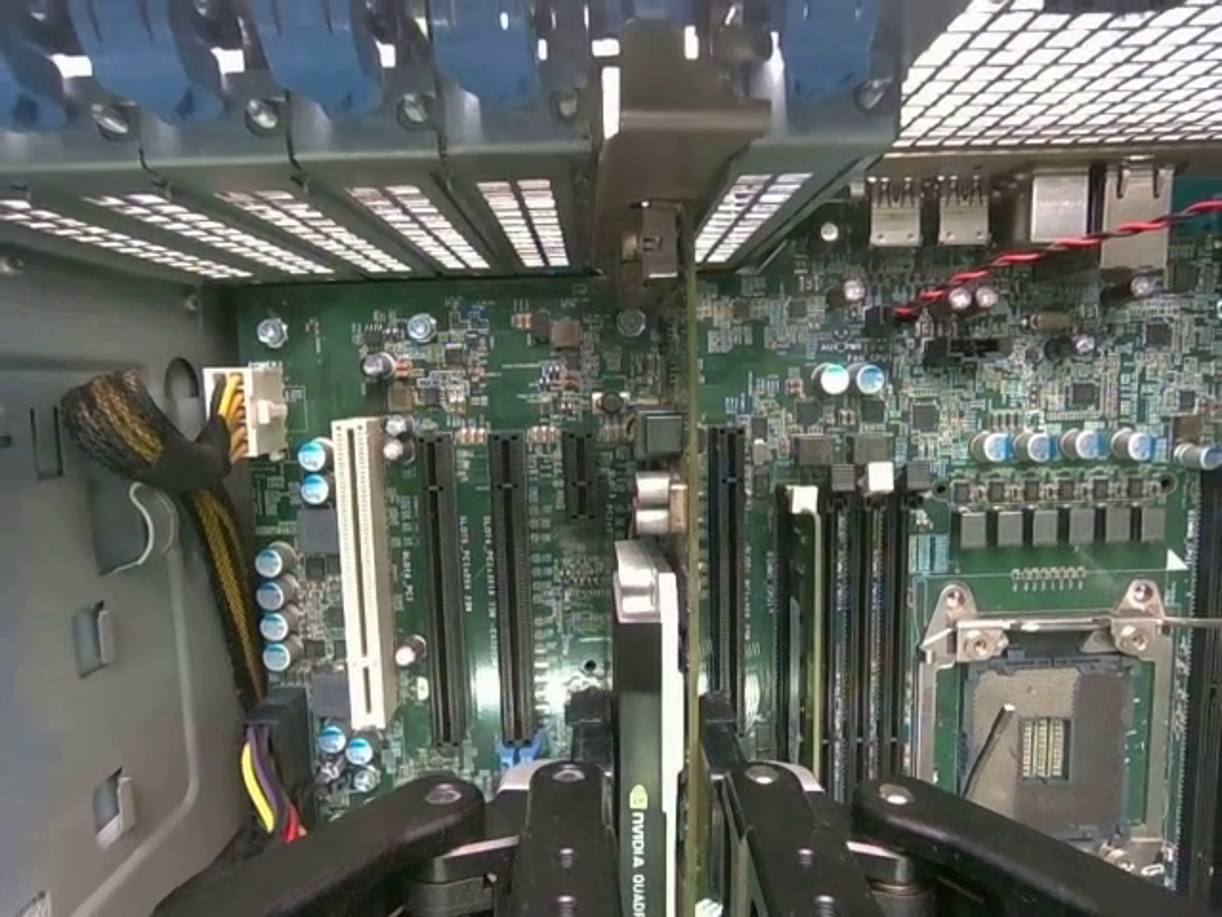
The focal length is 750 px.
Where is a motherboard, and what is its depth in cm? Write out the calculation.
Location: (948, 526)
Edge pixels: (255, 498), (1200, 558)
Apparent span = sqrt((1200 - 255)^2 + (558 - 498)^2) = 947 px
True span ≈ 27.7 cm
Distance = focal length * true span / apparent span = 750 * 27.7 / 947 = 21.9 cm
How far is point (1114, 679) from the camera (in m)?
0.222
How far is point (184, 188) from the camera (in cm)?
11.2
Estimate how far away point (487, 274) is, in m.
0.206
